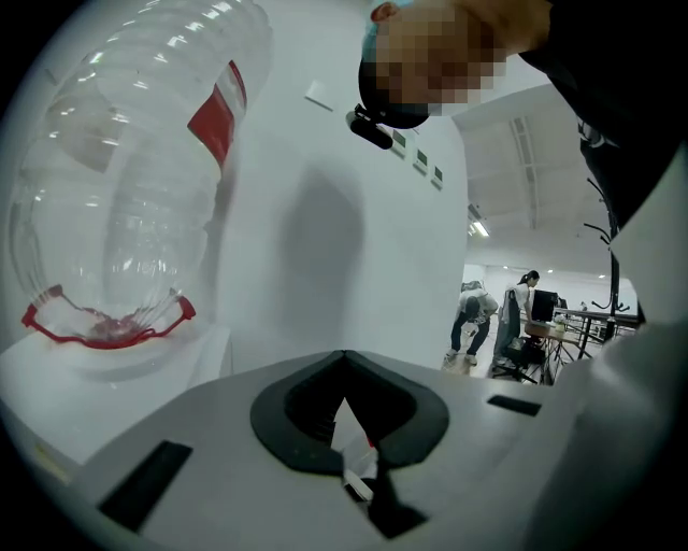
The z-distance from the camera to the spot at x=364, y=258 is 0.425 m.
Between the spot at x=482, y=231 and the spot at x=298, y=299, the distance is 5.526 m.
From where the picture was taken, the spot at x=298, y=299 is about 0.343 m away.
The spot at x=473, y=212 sits 3.238 m from the camera.
In this image, the depth of the spot at x=263, y=312 is roughly 0.308 m.
The spot at x=482, y=231 appears at a camera distance of 3.779 m.
